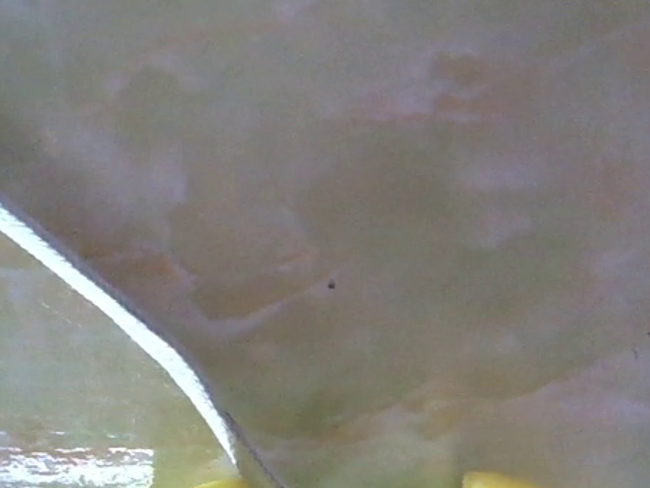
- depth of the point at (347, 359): 8.7cm
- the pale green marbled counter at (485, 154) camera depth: 8.1cm
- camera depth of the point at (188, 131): 8.2cm
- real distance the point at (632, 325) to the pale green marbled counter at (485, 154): 3.6cm
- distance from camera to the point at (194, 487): 9.2cm
